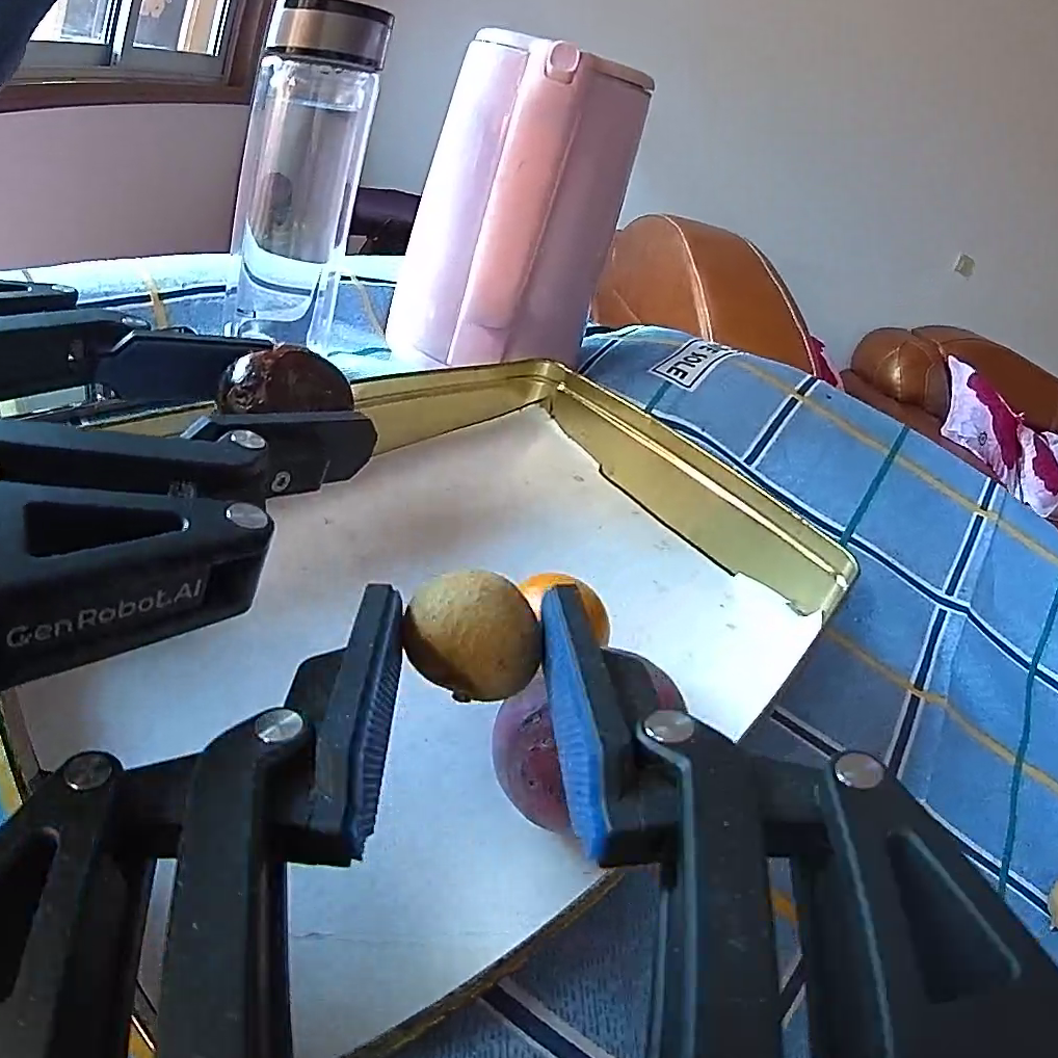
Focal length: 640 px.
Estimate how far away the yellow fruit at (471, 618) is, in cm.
11.8
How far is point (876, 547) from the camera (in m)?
0.316
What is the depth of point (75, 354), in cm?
13.8
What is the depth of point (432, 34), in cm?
205.1
